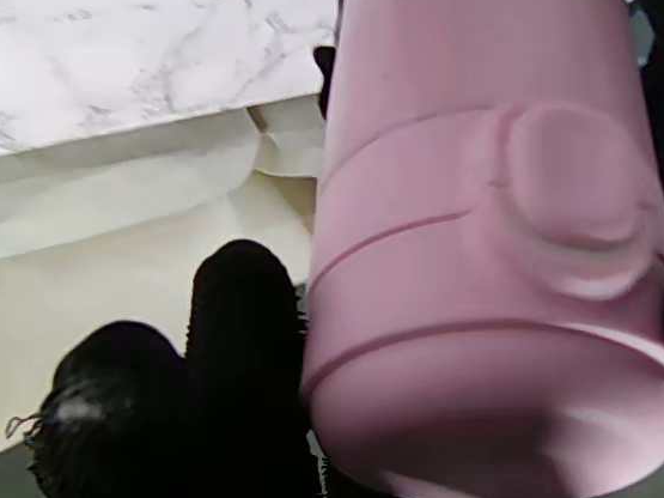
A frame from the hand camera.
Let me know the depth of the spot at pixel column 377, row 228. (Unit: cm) Depth: 9.0 cm.
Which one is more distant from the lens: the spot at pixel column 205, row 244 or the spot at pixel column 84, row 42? The farther one is the spot at pixel column 205, row 244.
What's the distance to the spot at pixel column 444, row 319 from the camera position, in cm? Maybe 7.9 cm.
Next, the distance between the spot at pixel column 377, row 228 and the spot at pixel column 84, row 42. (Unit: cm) I get 31.8 cm.
